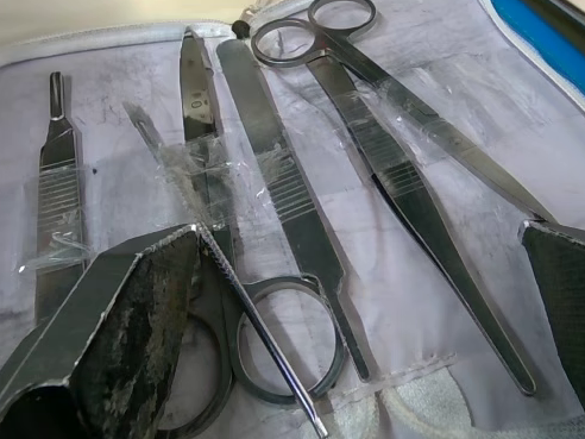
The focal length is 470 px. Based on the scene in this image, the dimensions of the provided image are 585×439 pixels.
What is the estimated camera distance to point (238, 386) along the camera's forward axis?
3.68 inches

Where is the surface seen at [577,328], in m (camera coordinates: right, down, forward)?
(0.049, 0.019, 0.078)

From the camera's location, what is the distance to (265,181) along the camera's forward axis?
0.404ft

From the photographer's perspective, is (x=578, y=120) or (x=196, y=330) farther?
(x=578, y=120)

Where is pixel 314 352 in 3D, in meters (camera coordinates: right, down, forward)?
(0.005, 0.027, 0.095)

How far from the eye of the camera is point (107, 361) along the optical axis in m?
0.063

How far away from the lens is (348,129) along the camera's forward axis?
0.433 feet

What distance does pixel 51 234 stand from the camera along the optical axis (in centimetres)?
11.9

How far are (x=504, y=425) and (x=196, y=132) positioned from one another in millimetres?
106

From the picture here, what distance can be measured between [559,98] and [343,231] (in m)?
0.076

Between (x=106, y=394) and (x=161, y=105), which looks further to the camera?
(x=161, y=105)

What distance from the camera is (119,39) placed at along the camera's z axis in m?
0.171

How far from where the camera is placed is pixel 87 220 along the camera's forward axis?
12.1 centimetres

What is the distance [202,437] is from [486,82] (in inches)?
4.73

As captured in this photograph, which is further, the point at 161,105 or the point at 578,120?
the point at 161,105

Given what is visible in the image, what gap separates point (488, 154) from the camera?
119mm

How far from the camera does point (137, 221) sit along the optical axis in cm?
11.9

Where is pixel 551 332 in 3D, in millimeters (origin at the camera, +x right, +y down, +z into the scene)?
(52, 23, 92)

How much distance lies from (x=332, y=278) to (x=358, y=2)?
116 mm

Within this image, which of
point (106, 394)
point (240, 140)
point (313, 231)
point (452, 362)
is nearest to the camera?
point (106, 394)

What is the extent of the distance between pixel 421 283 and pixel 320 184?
37 mm

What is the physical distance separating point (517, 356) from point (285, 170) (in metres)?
0.070

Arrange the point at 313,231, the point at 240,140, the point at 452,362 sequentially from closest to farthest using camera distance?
the point at 452,362 < the point at 313,231 < the point at 240,140
